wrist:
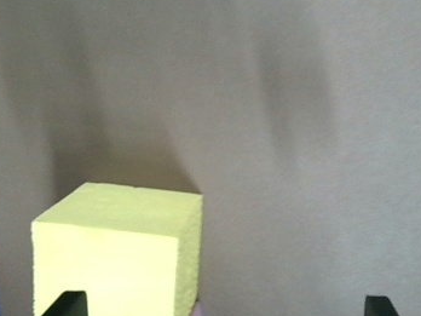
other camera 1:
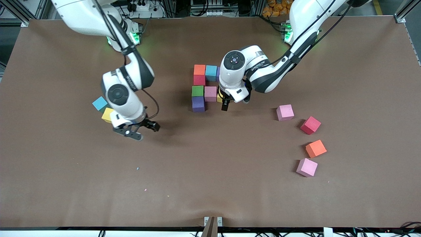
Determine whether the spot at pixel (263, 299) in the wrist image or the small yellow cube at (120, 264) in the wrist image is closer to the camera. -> small yellow cube at (120, 264) in the wrist image
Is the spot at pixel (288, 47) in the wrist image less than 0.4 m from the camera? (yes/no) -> yes
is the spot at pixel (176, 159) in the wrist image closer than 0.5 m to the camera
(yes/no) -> yes
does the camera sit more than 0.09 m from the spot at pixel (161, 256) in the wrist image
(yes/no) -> yes
